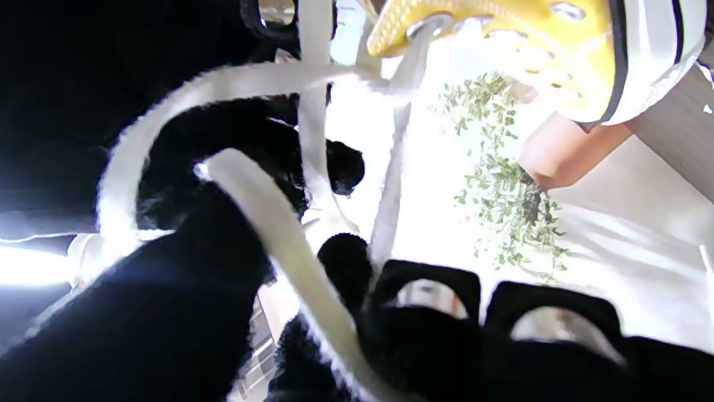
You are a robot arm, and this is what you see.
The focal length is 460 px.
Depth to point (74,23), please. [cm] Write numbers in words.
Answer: fourteen centimetres
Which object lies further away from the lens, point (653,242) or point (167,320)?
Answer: point (653,242)
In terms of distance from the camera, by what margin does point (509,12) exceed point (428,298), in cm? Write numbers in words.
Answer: two centimetres
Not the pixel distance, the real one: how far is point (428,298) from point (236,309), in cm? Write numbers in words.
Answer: three centimetres
